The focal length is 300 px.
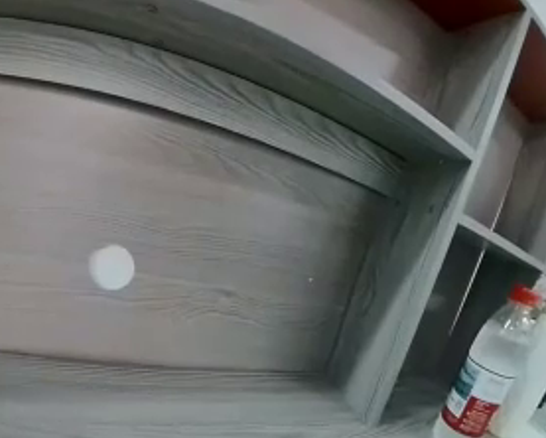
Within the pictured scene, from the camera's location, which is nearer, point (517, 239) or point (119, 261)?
point (119, 261)

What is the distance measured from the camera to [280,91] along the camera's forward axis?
0.321m

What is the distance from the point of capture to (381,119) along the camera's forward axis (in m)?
0.287

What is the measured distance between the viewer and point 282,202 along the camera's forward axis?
36.8cm

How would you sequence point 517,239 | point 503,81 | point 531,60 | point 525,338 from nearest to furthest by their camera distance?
point 525,338 → point 503,81 → point 531,60 → point 517,239

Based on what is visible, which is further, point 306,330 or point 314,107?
point 306,330

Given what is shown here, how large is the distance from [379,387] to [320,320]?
132 millimetres

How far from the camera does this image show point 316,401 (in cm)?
32.6

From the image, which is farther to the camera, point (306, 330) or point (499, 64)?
point (306, 330)

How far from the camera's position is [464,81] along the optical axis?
31.8 cm

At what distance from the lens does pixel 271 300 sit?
37.7 cm

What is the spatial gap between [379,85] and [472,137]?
0.127 metres

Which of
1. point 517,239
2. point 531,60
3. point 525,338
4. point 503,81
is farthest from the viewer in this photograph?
point 517,239

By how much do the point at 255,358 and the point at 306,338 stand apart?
2.96 inches

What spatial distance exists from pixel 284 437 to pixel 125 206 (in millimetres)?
287

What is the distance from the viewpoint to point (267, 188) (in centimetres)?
36.2

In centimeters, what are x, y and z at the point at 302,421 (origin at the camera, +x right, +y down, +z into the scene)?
(1.9, 21.9, 28.4)

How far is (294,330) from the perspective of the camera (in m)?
0.389

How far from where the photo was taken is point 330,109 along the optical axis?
1.039 feet

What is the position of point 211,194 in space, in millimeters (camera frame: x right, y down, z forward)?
(-65, -27, 351)

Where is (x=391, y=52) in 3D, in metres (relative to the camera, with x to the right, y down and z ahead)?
(0.133, -0.226, 0.374)

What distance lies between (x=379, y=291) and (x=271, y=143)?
211 mm

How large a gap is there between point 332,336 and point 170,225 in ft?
0.831
